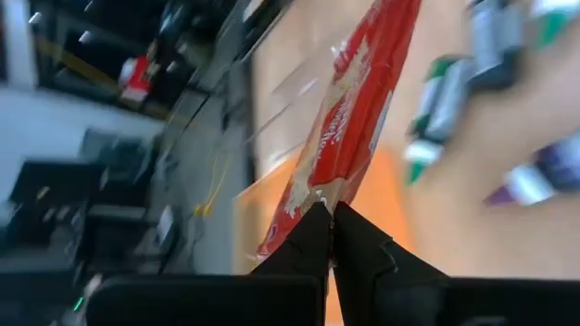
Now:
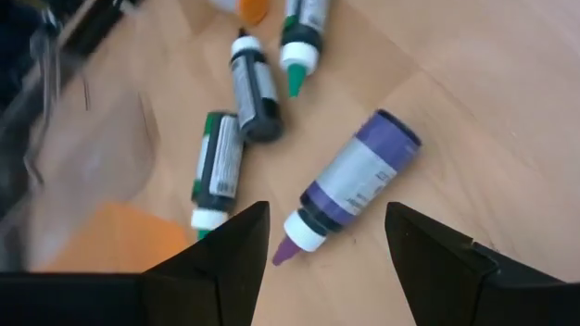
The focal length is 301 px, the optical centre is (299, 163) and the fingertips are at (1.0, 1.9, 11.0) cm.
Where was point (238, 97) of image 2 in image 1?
[476, 45]
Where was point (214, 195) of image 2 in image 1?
[434, 132]
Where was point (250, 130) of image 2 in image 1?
[481, 81]
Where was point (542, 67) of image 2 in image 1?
out of view
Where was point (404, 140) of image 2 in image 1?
out of view
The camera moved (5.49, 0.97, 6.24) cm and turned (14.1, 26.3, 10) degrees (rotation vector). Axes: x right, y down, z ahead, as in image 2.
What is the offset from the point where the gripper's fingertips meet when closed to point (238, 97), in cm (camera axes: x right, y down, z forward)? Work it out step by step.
Same point in image 1: (476, 45)
Lens distortion: small
Corrected for the turn = (476, 45) rotated by (-14.1, -26.3, -10) degrees = (303, 122)
Disparity in x = 303 − 238 = 65 px
Pixels from centre = 303 − 299 = 4 px
Depth = (focal length × move right − pixels from centre × move ahead) ÷ disparity = (301 × 5.49 − 4 × 6.24) ÷ 65 = (1652.49 − 24.96) ÷ 65 = 1627.53 ÷ 65 = 25.0 cm
Right of the camera = (x − centre x) × depth ÷ focal length = (238 − 299) × 25.0 ÷ 301 = -5.1 cm
Down from the camera = (y − centre y) × depth ÷ focal length = (97 − 163) × 25.0 ÷ 301 = -5.5 cm
From the fingertips = (right, down, depth) − fingertips = (-5.1, -5.5, 25.0) − (1.0, 1.9, 11.0) = (-6.1, -7.4, 14.0) cm
Between the fingers? no
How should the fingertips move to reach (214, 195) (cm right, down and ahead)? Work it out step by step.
Same point in image 1: (434, 132)
Lens distortion: small
Corrected for the turn = (434, 132) rotated by (-14.1, -26.3, -10) degrees = (287, 197)
Disparity in x = 287 − 214 = 73 px
Pixels from centre = 287 − 299 = -12 px
Depth = (focal length × move right − pixels from centre × move ahead) ÷ disparity = (301 × 5.49 − (-12) × 6.24) ÷ 73 = (1652.49 − (-74.88)) ÷ 73 = 1727.37 ÷ 73 = 23.7 cm
Right of the camera = (x − centre x) × depth ÷ focal length = (214 − 299) × 23.7 ÷ 301 = -6.7 cm
Down from the camera = (y − centre y) × depth ÷ focal length = (195 − 163) × 23.7 ÷ 301 = 2.5 cm
From the fingertips = (right, down, depth) − fingertips = (-6.7, 2.5, 23.7) − (1.0, 1.9, 11.0) = (-7.7, 0.6, 12.7) cm
Between the fingers? no
